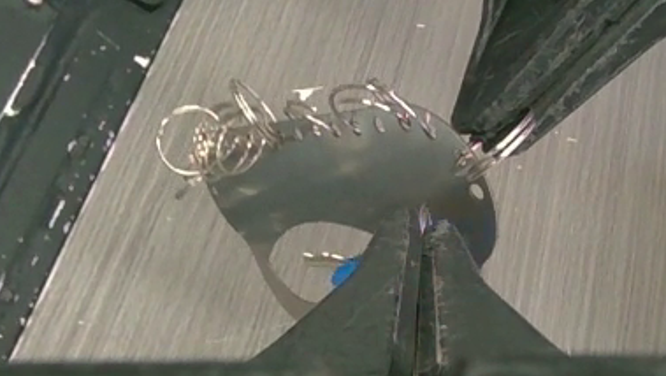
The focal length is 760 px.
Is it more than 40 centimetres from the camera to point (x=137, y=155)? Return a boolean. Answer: True
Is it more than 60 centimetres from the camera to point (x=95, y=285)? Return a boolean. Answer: False
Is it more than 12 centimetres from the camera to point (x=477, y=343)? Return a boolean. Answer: False
